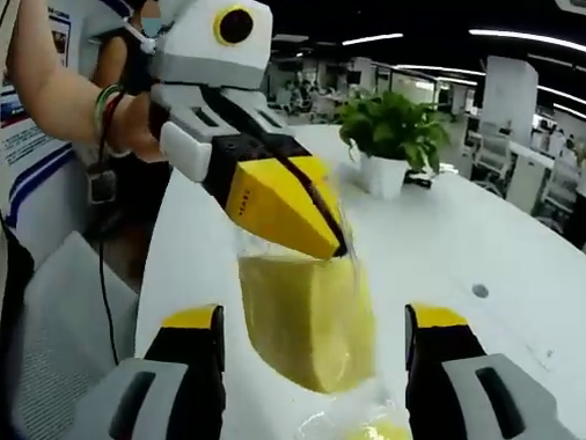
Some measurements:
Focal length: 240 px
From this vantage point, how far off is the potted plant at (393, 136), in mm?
571 mm.
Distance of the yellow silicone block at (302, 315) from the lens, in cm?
That's 9.9 cm.
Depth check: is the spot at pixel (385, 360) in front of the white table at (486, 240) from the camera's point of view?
yes
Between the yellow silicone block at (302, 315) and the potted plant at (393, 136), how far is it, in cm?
Approximately 59.5 cm.
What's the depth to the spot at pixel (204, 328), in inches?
The depth is 3.4 in.
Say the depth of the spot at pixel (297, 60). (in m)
5.118 m from the camera.
